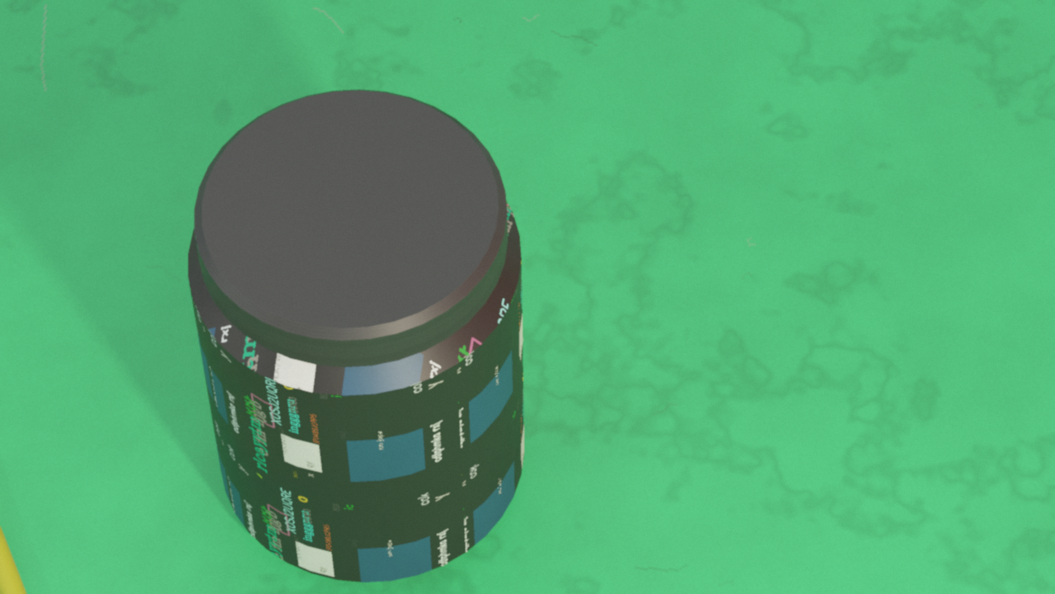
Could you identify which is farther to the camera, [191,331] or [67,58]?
[67,58]

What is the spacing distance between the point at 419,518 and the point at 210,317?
0.080 metres

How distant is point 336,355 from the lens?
698 millimetres

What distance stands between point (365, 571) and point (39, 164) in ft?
0.565

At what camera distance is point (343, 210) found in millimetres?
712

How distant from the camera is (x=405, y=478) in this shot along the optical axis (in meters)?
0.739

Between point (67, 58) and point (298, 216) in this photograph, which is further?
point (67, 58)

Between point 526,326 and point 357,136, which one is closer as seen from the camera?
point 357,136

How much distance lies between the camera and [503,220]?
0.712 m

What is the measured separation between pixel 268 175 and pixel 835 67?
22.7 cm

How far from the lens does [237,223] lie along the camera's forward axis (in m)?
0.710

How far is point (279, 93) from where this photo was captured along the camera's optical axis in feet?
2.882

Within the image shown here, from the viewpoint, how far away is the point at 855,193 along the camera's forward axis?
85.6cm

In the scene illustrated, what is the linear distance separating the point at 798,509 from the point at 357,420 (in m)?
0.141

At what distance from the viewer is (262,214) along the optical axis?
711mm

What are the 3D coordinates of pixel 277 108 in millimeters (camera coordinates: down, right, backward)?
(-46, -60, -730)

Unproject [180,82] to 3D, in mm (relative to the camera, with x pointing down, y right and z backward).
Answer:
(-63, -101, -881)
